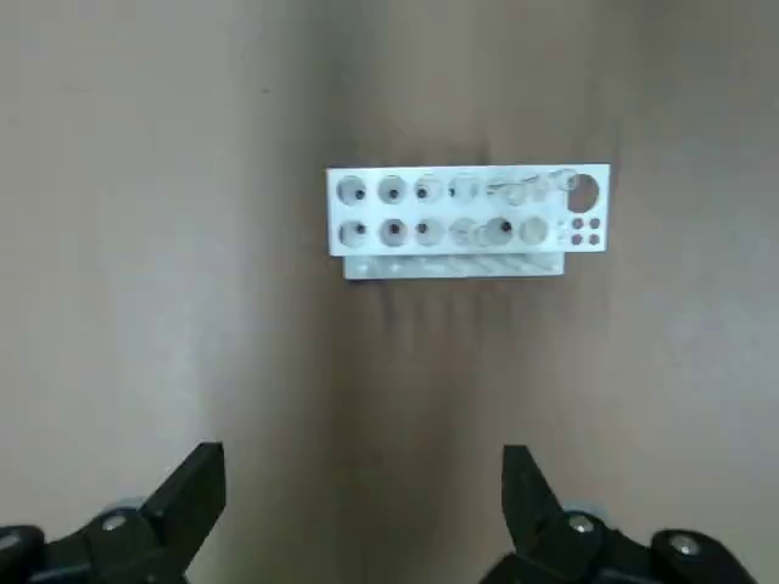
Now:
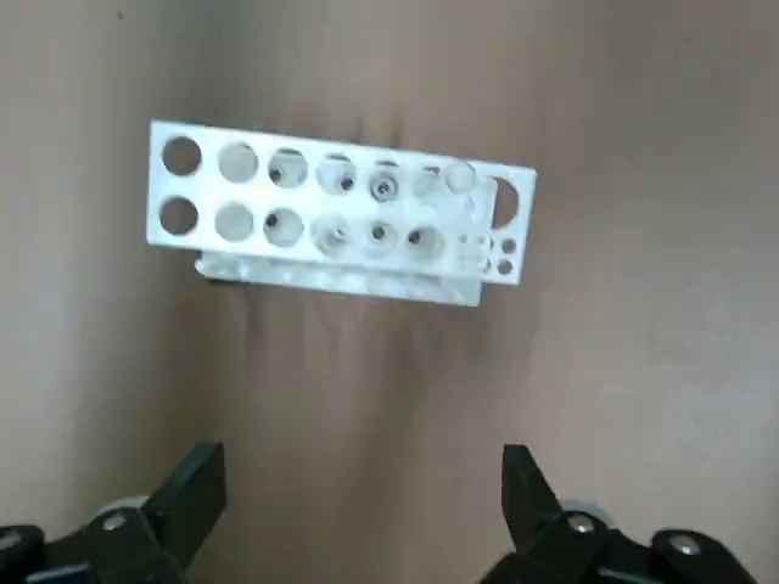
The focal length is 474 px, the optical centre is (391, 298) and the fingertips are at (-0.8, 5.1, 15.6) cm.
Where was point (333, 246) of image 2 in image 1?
[466, 241]
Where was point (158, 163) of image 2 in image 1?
[334, 198]
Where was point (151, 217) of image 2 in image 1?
[333, 237]
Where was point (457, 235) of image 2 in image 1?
[555, 221]
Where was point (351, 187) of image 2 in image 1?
[476, 196]
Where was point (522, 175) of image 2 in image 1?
[600, 169]
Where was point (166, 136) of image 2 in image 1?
[339, 178]
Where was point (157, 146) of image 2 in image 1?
[333, 186]
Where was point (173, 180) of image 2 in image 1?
[346, 209]
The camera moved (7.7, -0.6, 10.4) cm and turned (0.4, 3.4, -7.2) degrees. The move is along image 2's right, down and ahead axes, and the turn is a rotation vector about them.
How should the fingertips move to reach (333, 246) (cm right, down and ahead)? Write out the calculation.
Match in image 1: (466, 241)
Lens distortion: small
With the camera's turn undone = (466, 241) rotated by (-0.4, -3.4, 7.2) degrees = (444, 253)
Parallax in x = 444 − 333 = 111 px
Pixels from centre = 444 − 391 = 53 px
Depth = (focal length × move right − pixels from centre × move ahead) / parallax = (474 × 7.7 − 53 × 10.4) / 111 = (3649.8 − 551.2) / 111 = 3098.6 / 111 = 27.9 cm
Right of the camera = (x − centre x) × depth / focal length = (333 − 391) × 27.9 / 474 = -3.4 cm
Down from the camera = (y − centre y) × depth / focal length = (246 − 298) × 27.9 / 474 = -3.1 cm
From the fingertips = (right, down, depth) − fingertips = (-3.4, -3.1, 27.9) − (-0.8, 5.1, 15.6) = (-2.6, -8.2, 12.3) cm
Is that point where the fingertips would close? no
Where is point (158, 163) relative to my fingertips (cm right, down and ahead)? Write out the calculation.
Match in image 1: (334, 198)
Lens distortion: small
With the camera's turn undone = (334, 198) rotated by (-0.4, -3.4, 7.2) degrees = (318, 192)
Parallax in x = 318 − 158 = 160 px
Pixels from centre = 318 − 391 = -73 px
Depth = (focal length × move right − pixels from centre × move ahead) / parallax = (474 × 7.7 − (-73) × 10.4) / 160 = (3649.8 − (-759.2)) / 160 = 4409 / 160 = 27.6 cm
Right of the camera ≈ -13.7 cm
Down from the camera ≈ -8.0 cm
From the fingertips = (right, down, depth) − fingertips = (-13.7, -8.0, 27.6) − (-0.8, 5.1, 15.6) = (-12.9, -13.1, 12.0) cm
Is that point where the fingertips would close? no
